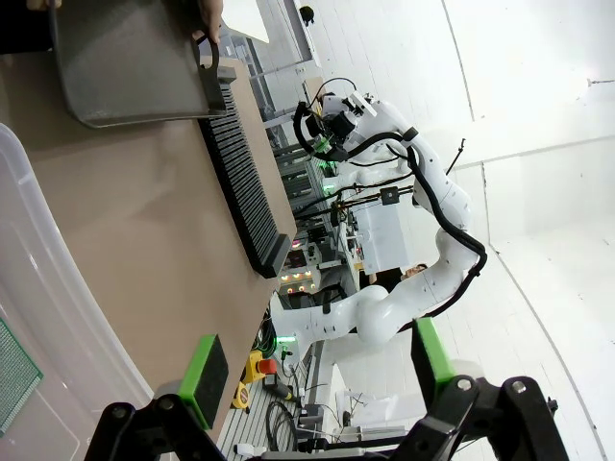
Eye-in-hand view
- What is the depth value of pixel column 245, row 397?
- Maybe 78.5 centimeters.
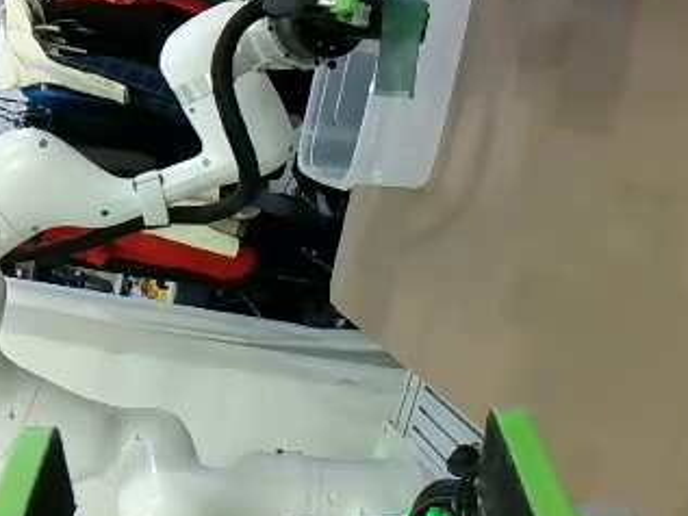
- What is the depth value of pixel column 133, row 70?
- Maybe 185.3 centimeters.
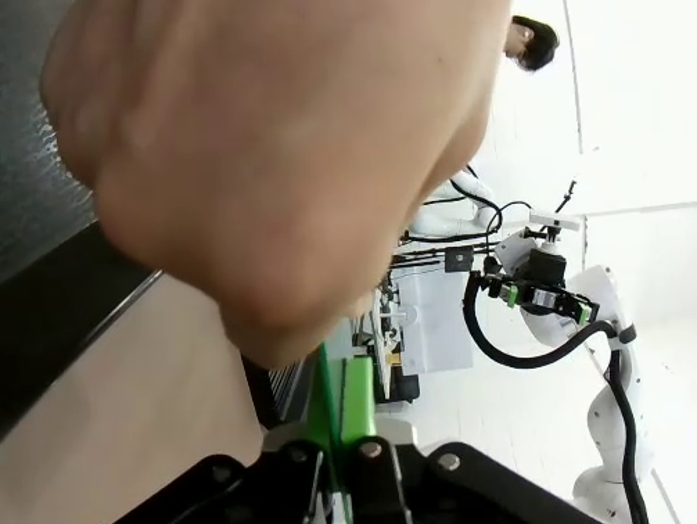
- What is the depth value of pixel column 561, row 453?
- Maybe 339.4 centimeters.
